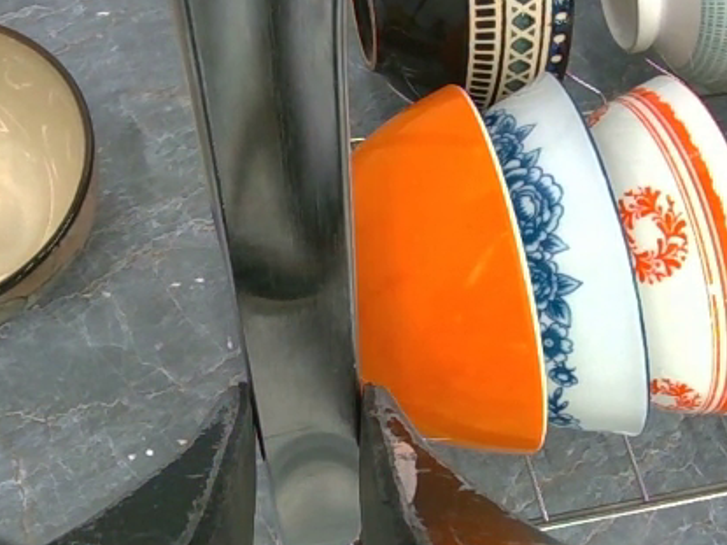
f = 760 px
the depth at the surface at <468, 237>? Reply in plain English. 19.4 centimetres or so.
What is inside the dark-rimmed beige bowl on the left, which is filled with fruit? No fruit can be seen in that bowl; the part in view looks empty.
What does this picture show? A gripper's view of several bowls standing on their sides in a wire rack on a grey marbled surface, with a beige bowl off to the left.
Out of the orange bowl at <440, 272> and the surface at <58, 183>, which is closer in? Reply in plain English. The orange bowl at <440, 272> is the nearer one.
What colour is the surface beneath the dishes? Grey with pale veins
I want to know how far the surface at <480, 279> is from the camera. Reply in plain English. About 19.1 centimetres from the camera.
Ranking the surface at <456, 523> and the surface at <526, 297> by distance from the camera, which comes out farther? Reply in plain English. My answer is the surface at <526, 297>.
